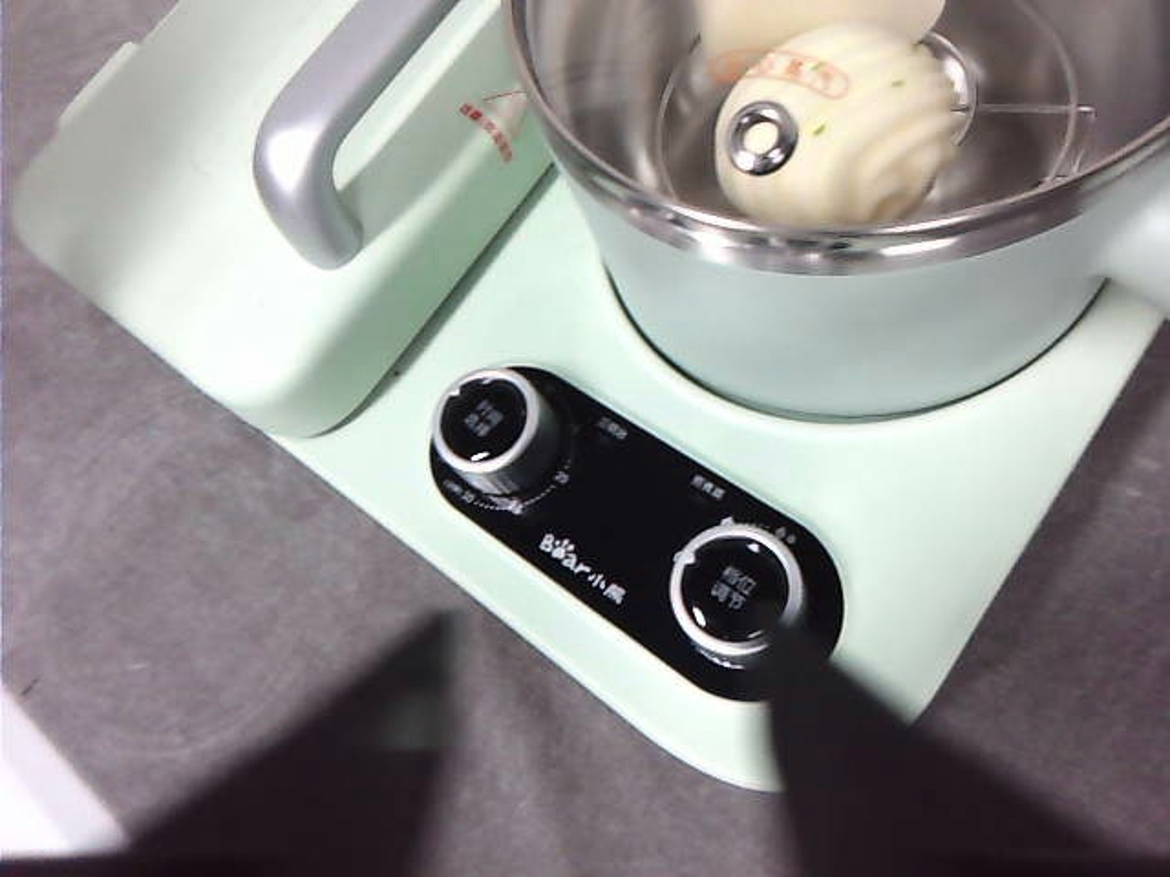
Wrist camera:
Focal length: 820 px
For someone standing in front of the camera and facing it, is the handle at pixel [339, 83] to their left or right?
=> right
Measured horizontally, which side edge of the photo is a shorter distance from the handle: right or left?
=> left
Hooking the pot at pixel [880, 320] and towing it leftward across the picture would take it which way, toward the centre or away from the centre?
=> toward the centre
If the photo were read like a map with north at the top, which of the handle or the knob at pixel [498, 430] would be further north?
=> the handle
